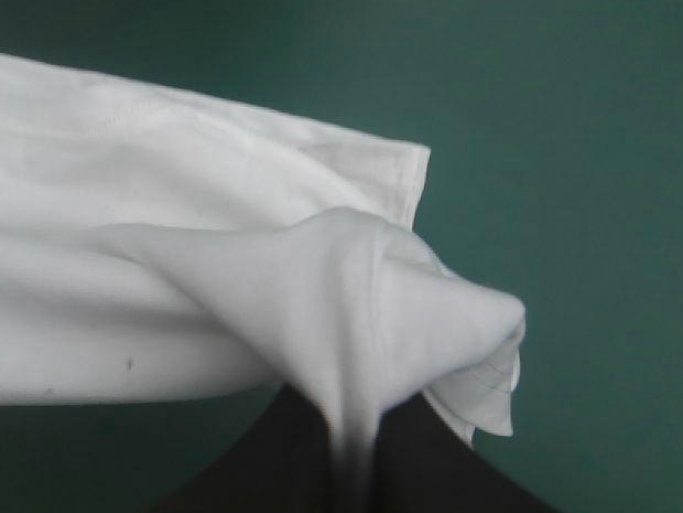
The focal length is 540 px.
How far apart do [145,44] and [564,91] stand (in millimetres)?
201

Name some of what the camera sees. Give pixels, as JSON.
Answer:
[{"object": "T-shirt", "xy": [212, 258]}]

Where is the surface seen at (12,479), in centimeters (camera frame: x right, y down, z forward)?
(-15.7, 10.6, 26.8)

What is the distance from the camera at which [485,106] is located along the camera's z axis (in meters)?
0.26

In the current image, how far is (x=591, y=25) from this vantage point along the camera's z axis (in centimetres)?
25.3

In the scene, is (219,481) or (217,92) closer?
(219,481)

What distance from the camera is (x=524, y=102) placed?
0.26m

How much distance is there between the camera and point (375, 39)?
25.7 centimetres

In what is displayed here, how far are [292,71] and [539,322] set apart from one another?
167 mm

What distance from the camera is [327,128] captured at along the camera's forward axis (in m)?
0.26

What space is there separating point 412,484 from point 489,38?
237 mm

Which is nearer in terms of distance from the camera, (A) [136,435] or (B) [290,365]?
(B) [290,365]

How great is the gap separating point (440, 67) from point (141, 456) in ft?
0.76

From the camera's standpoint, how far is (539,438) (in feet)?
0.85

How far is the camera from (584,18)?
0.25m

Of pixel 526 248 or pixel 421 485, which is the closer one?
pixel 421 485

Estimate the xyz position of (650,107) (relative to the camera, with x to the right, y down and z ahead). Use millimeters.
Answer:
(144, -69, 253)

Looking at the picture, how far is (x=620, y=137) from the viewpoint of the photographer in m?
0.25
